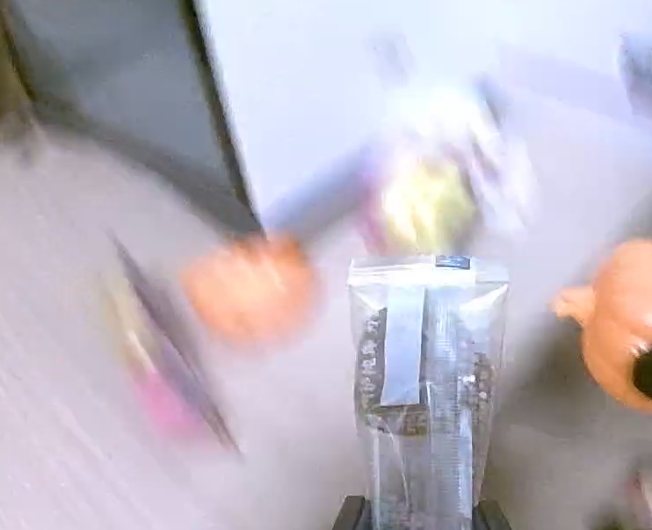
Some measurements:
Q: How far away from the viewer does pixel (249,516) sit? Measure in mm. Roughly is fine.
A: 254 mm
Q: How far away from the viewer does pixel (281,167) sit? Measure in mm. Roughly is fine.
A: 312 mm
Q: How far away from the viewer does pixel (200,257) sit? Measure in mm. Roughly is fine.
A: 391 mm
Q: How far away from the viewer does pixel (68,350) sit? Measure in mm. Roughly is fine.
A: 352 mm
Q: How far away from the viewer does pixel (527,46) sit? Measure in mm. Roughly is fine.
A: 386 mm
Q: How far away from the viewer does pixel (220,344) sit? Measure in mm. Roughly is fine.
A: 333 mm
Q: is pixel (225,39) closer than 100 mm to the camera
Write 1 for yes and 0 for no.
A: 0
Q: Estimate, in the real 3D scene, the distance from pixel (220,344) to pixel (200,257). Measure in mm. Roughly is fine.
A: 77 mm
